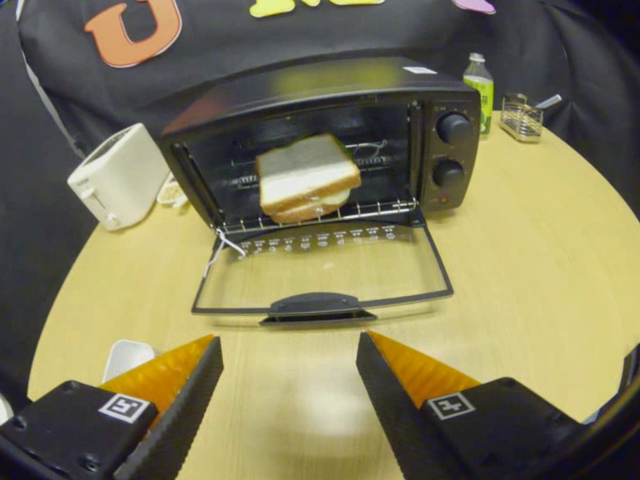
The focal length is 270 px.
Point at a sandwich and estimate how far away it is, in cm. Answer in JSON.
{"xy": [307, 176], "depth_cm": 28.1}
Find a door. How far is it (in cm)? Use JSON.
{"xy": [325, 267], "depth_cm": 32.4}
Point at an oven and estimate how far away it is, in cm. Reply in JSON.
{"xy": [329, 82], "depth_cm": 24.4}
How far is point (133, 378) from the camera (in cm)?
8.7
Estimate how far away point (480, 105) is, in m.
0.19
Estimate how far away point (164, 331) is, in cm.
29.6
